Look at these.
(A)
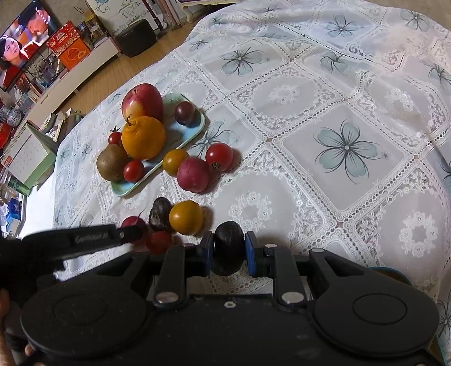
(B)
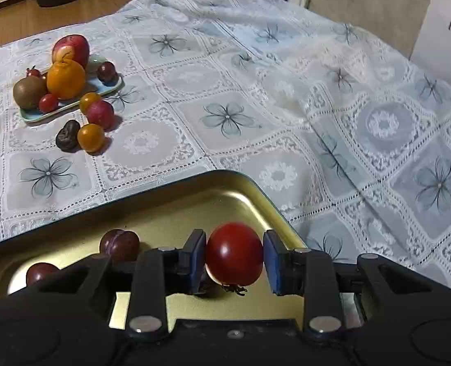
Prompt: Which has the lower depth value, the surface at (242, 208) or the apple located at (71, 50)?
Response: the surface at (242, 208)

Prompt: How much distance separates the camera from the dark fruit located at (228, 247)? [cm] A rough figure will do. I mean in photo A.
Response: around 13 centimeters

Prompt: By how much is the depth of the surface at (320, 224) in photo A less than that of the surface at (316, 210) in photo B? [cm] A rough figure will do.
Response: 18 centimeters

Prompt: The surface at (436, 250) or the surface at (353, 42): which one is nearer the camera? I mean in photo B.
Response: the surface at (436, 250)

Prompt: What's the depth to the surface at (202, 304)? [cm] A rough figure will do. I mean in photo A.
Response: around 6 centimeters

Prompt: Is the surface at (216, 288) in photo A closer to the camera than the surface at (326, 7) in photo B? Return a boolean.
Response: true

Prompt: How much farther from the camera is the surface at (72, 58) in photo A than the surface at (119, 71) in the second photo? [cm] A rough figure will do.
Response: 118 centimeters

